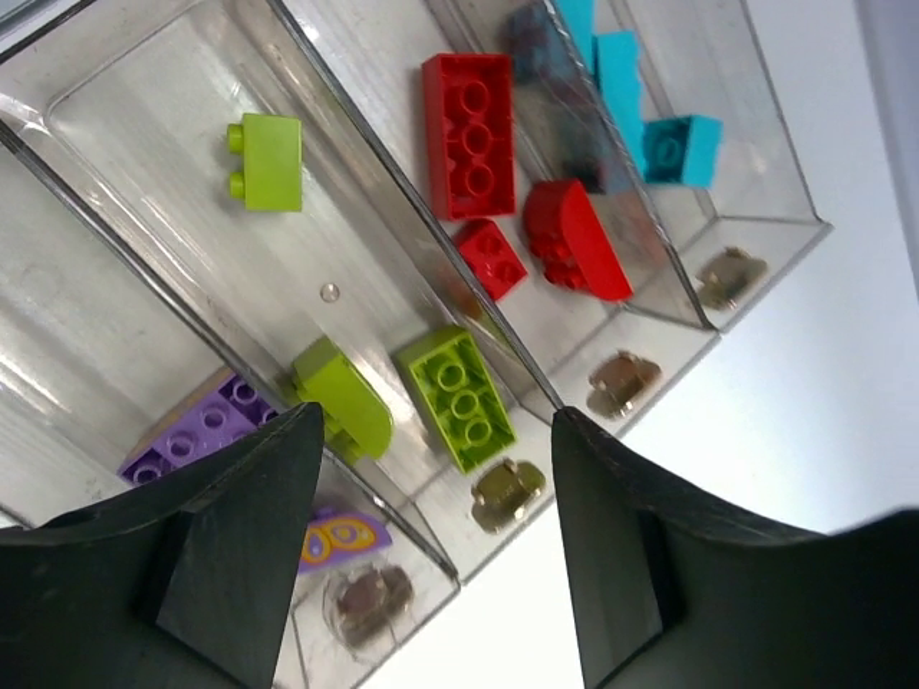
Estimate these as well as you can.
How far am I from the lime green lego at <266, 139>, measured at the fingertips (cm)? roughly 11.7 centimeters
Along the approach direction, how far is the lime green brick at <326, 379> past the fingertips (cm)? roughly 4.9 centimeters
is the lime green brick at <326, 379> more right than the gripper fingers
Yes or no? no
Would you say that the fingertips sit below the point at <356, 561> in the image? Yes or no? no
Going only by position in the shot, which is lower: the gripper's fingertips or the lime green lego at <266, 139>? the gripper's fingertips
